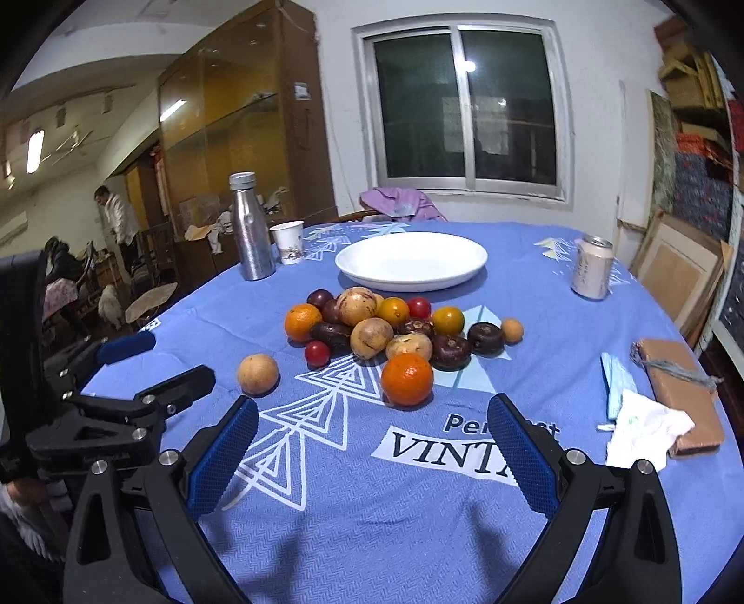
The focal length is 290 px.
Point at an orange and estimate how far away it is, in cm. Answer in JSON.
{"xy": [407, 380], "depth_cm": 22.8}
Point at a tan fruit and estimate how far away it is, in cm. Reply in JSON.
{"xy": [370, 336], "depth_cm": 28.5}
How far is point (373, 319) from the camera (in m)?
0.30
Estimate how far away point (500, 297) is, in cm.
39.3
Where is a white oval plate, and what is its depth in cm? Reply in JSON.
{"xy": [399, 260], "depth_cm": 52.8}
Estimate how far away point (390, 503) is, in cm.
15.9
